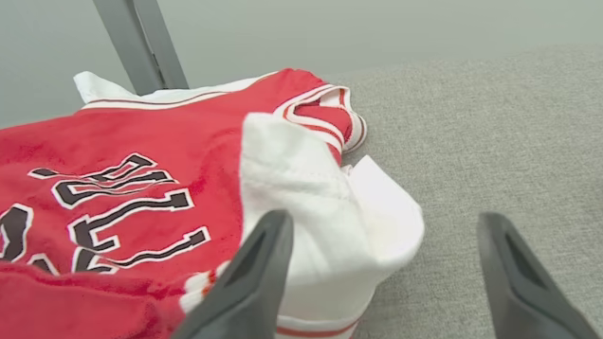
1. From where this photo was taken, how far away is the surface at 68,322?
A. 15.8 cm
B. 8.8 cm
A. 15.8 cm
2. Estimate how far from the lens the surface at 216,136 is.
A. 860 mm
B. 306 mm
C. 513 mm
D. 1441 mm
B. 306 mm
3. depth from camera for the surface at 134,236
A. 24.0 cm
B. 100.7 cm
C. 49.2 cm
A. 24.0 cm
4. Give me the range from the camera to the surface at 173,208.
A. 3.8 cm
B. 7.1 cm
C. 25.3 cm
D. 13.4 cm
C. 25.3 cm
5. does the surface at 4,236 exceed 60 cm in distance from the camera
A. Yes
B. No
B. No
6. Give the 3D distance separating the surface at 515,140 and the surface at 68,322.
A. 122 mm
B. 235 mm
B. 235 mm
